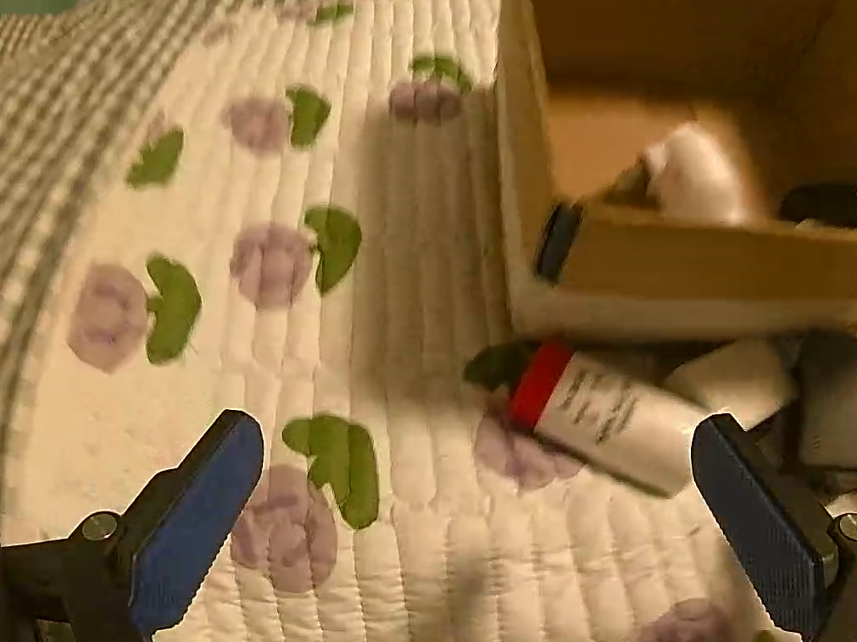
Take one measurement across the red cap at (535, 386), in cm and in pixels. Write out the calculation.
True size ≈ 3.7 cm
Edges: (515, 426), (560, 341)
Size in pixels = √((560 - 515)² + (426 - 341)²) = 96 px
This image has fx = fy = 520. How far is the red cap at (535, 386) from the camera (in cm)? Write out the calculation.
Depth = focal length × true size / size in pixels = 520 × 3.7 / 96 = 20.0 cm
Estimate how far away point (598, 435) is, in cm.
17.9
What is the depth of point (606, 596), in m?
0.153
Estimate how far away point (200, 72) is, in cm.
28.3
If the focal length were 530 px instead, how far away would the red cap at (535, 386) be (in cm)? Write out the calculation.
Depth = focal length × true size / size in pixels = 530 × 3.7 / 96 = 20.4 cm
